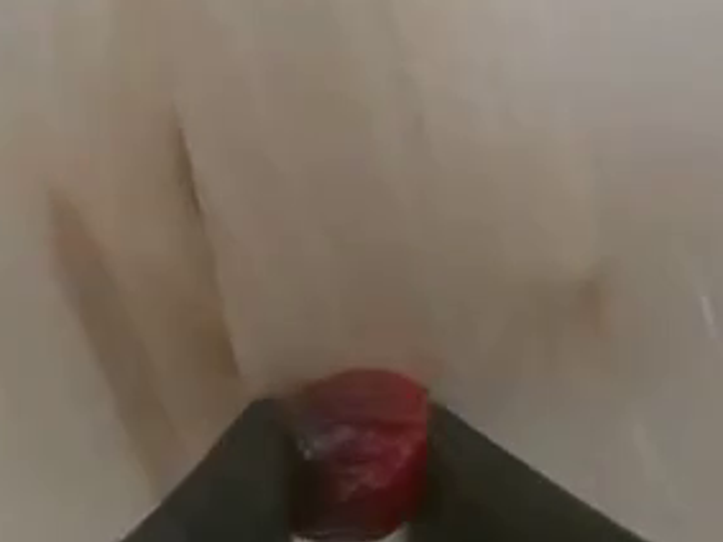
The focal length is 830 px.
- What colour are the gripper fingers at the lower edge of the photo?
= Dark grey or black
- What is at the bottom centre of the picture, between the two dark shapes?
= A shiny, rounded red object
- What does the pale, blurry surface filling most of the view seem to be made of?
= Possibly wood, but too blurry to be sure
- Estimate the true distance between the point at (547, 341) and the single small round red fruit at (358, 428). Answer in inches. Leave out the unit.
= 1.1
- How far away does the single small round red fruit at (358, 428) sit from the point where this was shot? Answer in inches. Leave out the unit.
= 3.6
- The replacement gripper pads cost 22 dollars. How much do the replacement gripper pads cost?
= The replacement gripper pads cost 22 dollars.
